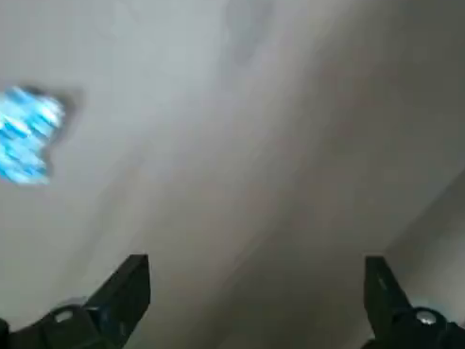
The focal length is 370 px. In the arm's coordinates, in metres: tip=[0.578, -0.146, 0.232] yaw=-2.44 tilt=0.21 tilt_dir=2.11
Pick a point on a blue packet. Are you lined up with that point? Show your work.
Blue packet: pixel (17, 120)
Where the gripper would land: (282, 115)
Offset right in the image ~ -0.278 m
Offset up in the image ~ -0.003 m
Image right, in the arm's axes = (cos(yaw), sin(yaw)) = (cos(-2.44), sin(-2.44)) = (-0.764, -0.645)
Image up, in the arm's axes = (-sin(yaw), cos(yaw)) = (0.645, -0.764)
Move = offset right * image right + offset up * image up = -0.278 * (-0.764, -0.645) + (-0.003) * (0.645, -0.764) = (0.210, 0.182) m
New position = tip + move = (0.578, -0.146) + (0.210, 0.182) = (0.788, 0.036) m
Length of the move = sqrt(0.210**2 + 0.182**2) = 0.278 m
Lined up (within 0.02 m)? 0.278 >= 0.02, so no
